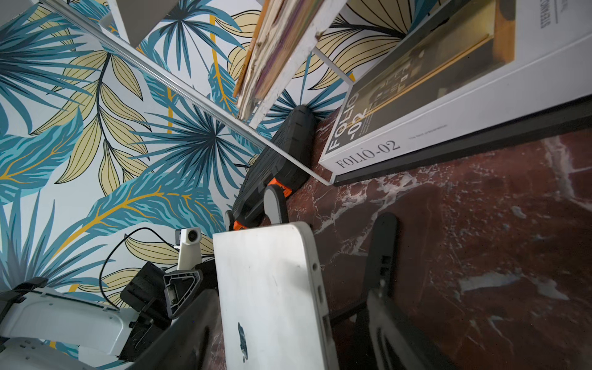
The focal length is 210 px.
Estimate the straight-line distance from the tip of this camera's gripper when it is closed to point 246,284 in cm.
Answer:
10.8

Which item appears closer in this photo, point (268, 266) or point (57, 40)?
point (268, 266)

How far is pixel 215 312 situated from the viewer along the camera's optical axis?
0.097 meters

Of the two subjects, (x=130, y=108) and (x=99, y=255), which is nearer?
(x=99, y=255)

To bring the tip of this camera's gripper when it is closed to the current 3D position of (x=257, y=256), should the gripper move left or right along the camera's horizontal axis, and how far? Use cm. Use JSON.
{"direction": "left", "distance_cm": 2.6}

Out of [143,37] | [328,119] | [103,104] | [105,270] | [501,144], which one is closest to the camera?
[501,144]

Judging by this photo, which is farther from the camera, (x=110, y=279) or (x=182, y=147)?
(x=182, y=147)

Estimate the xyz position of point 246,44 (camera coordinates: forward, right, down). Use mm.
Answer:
(550, -118, -339)

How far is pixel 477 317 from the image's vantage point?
0.135 m

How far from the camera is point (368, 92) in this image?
31.7 cm

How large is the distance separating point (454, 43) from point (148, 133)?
2.915 feet

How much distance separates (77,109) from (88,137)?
3.56 inches

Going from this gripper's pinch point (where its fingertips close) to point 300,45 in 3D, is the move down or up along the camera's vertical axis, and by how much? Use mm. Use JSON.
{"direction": "up", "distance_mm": 152}

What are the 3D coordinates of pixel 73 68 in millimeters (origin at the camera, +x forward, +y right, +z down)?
(697, -730, -353)

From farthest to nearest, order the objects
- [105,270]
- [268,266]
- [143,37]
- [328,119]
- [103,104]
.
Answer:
[103,104] > [105,270] > [328,119] > [143,37] > [268,266]

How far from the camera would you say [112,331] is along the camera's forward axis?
1.248ft

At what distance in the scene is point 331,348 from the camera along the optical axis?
94 mm

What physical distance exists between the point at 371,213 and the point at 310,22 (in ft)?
0.662

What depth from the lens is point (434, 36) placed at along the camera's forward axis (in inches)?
9.24

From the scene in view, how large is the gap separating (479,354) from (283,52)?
0.786 ft

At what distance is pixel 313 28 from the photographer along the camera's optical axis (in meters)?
0.150

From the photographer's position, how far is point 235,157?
2.956 ft

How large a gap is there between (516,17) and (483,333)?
0.207 meters

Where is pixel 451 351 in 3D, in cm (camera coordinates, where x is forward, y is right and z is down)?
(13.8, 10.7, 10.5)

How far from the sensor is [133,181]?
28.49 inches

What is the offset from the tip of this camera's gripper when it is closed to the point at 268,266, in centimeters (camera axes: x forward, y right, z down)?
(4.5, -1.6, 0.3)

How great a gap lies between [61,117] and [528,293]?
105.7 cm
